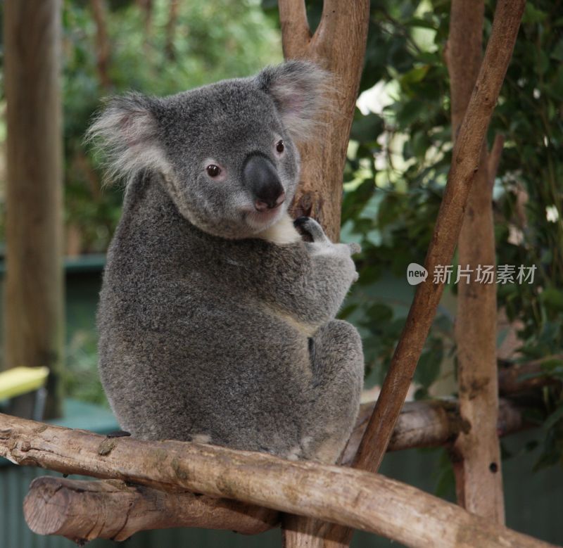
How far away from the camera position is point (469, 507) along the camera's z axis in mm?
2316

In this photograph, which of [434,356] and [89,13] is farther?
[89,13]

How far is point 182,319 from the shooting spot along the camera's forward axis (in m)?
1.79

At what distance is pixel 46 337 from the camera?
470cm

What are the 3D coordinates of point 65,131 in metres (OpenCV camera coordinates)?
(-2.61, -1.71, 8.70)

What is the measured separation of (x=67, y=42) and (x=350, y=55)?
8.40m

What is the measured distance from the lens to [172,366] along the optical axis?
1.75m

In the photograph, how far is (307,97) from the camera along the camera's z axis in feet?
6.70

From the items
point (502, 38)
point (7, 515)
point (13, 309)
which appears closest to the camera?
point (502, 38)

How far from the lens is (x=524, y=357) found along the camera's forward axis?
8.39 feet

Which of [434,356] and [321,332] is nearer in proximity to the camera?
[321,332]

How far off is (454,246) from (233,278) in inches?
22.2

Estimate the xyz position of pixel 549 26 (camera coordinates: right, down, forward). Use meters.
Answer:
(0.88, -0.82, 2.38)

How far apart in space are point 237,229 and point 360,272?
0.96 meters

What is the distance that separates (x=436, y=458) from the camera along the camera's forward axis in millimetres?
3734

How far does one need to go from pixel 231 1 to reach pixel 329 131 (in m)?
9.26

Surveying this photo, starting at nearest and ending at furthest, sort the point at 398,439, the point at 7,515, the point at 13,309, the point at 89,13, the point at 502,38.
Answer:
1. the point at 502,38
2. the point at 398,439
3. the point at 7,515
4. the point at 13,309
5. the point at 89,13

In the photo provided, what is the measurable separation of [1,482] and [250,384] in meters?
2.20

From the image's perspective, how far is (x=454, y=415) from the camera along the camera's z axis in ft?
7.74

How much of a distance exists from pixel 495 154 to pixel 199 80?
760cm

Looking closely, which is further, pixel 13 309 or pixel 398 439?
pixel 13 309

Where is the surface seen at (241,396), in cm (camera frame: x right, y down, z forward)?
(-10, 30, 179)

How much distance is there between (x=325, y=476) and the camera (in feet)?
4.21
